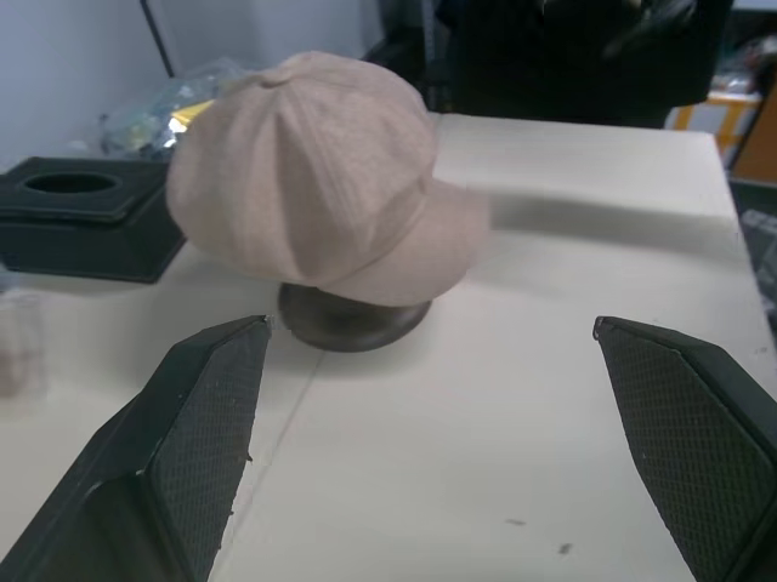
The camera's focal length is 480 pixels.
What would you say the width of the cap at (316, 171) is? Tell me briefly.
158 mm wide.
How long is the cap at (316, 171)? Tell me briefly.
Somewhere around 226 mm.
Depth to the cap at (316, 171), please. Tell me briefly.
Roughly 285 mm.
